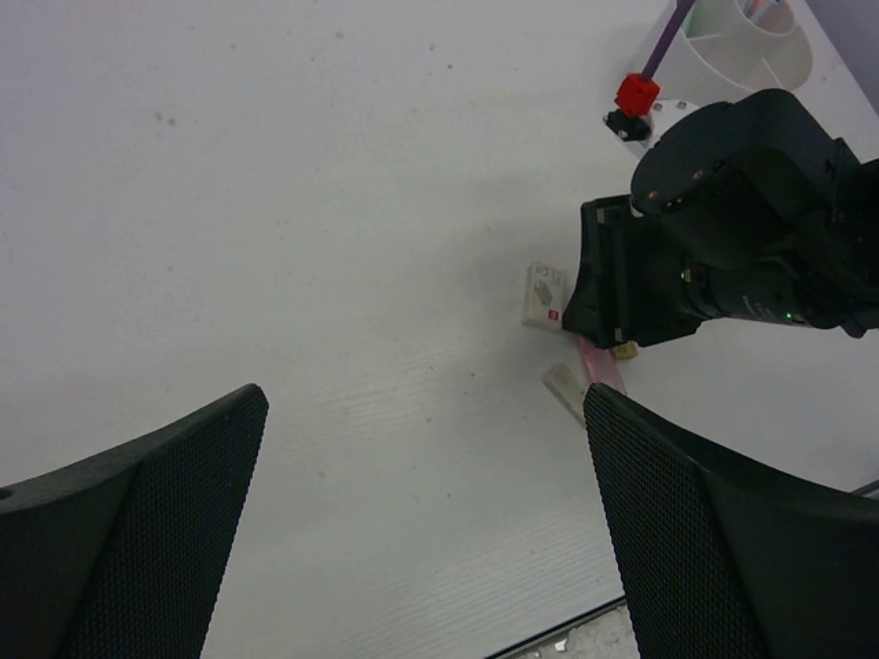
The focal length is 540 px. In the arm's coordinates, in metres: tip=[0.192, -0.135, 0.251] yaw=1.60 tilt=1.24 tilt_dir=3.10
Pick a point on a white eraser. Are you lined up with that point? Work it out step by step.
White eraser: pixel (544, 287)
Going straight down, the gripper lands at: (360, 500)
Offset right in the picture ~ 0.140 m
Offset up in the picture ~ 0.169 m
Picture right, in the arm's axes = (cos(yaw), sin(yaw)) = (cos(1.60), sin(1.60)) = (-0.029, 1.000)
Picture up, in the arm's axes = (-sin(yaw), cos(yaw)) = (-1.000, -0.029)
Move = offset right * picture right + offset up * picture up = 0.140 * (-0.029, 1.000) + 0.169 * (-1.000, -0.029) = (-0.173, 0.135) m
New position = tip + move = (0.192, -0.135) + (-0.173, 0.135) = (0.019, 0.000) m
Length of the move = sqrt((-0.173)**2 + 0.135**2) = 0.219 m
Lined up (within 0.02 m)? 0.219 >= 0.02, so no
